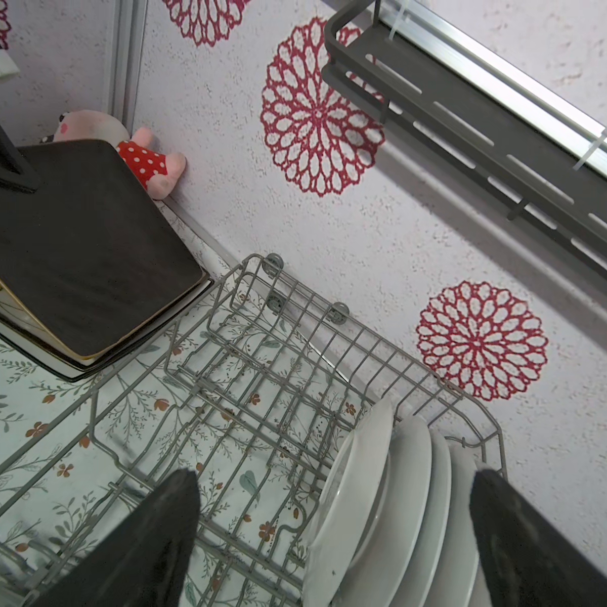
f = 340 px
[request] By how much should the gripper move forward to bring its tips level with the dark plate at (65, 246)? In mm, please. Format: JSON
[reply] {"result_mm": 276}
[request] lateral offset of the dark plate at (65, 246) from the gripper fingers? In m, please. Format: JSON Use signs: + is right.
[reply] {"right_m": -0.277}
